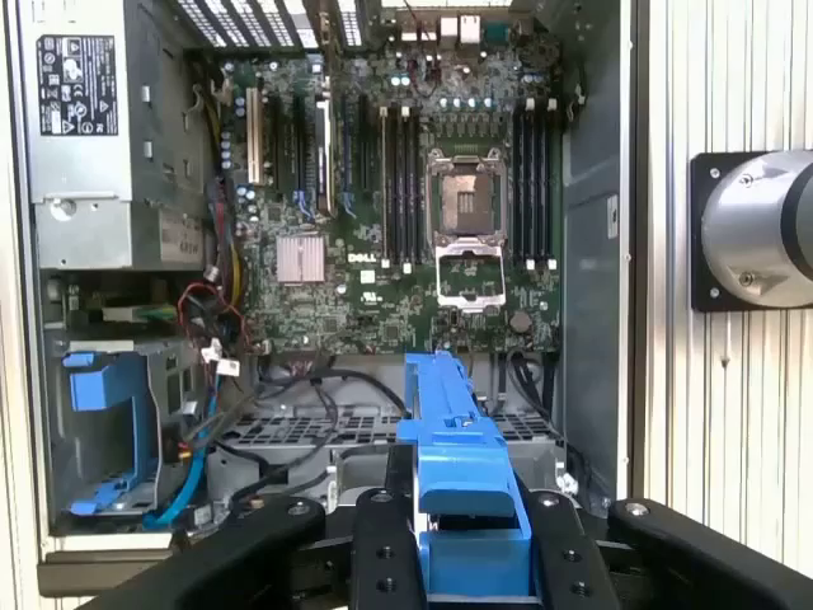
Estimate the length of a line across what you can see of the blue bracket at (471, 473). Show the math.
Physical size ≈ 2.1 cm
Opposite edges: (418, 483), (511, 466)
Size in pixels = √((511 − 418)² + (483 − 466)²) = 95 px
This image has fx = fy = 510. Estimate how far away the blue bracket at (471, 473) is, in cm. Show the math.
Distance = focal length × physical size ÷ size in pixels = 510 × 2.1 ÷ 95 = 11.3 cm
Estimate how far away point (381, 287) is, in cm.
49.2
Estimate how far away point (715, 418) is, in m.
0.534
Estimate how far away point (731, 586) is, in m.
0.088
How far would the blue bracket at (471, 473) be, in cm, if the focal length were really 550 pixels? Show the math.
Distance = focal length × physical size ÷ size in pixels = 550 × 2.1 ÷ 95 = 12.2 cm
